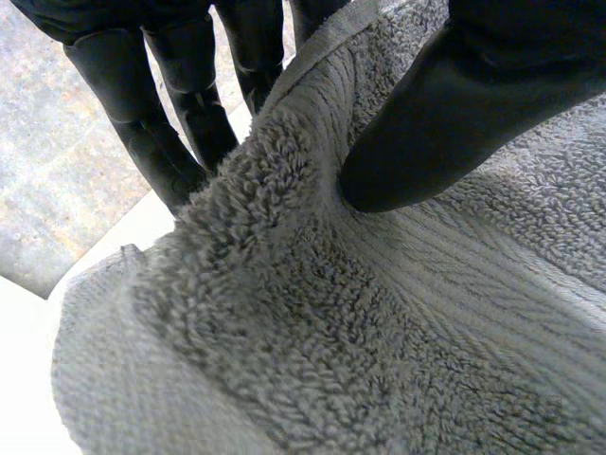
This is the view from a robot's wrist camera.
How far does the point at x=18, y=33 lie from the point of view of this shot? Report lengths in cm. Close to 45.9 cm.
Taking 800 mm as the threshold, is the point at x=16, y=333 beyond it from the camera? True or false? false
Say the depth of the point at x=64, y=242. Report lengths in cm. 56.4 cm, roughly.
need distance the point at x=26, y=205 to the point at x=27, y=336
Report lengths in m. Around 0.186 m.
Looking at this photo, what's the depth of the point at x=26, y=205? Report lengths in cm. Roughly 52.6 cm from the viewpoint.
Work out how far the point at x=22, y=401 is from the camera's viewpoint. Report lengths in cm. 37.9 cm or so.
